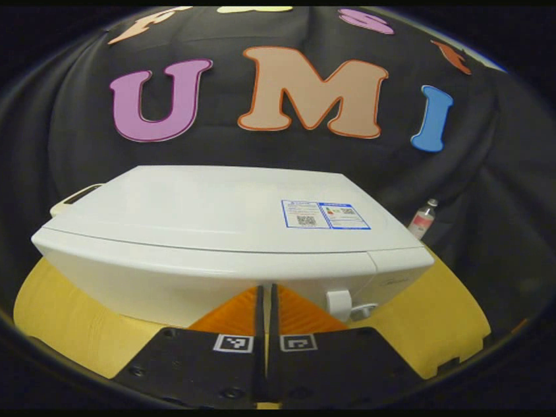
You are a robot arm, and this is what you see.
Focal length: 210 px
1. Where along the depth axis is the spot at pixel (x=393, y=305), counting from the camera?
345 millimetres
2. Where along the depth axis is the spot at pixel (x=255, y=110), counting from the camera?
413 millimetres
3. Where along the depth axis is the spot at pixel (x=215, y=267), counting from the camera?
133 millimetres
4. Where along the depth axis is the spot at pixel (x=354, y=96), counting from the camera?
403 millimetres
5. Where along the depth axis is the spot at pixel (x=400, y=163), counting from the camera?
513 millimetres
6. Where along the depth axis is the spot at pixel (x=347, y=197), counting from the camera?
268 millimetres
